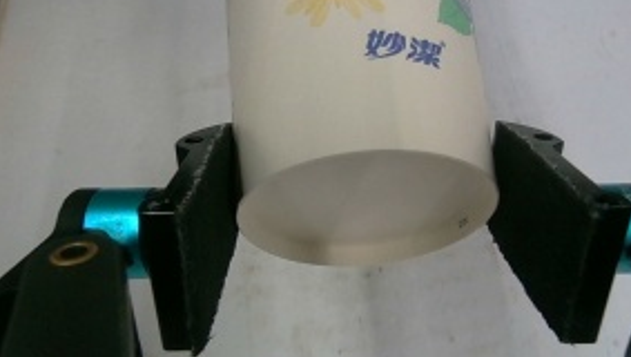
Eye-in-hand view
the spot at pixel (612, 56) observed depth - 28.0 centimetres
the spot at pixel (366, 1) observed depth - 8.5 centimetres
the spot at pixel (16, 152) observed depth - 26.1 centimetres
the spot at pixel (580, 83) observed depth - 27.2 centimetres
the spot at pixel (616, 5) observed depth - 29.7 centimetres
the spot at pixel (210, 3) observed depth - 30.5 centimetres
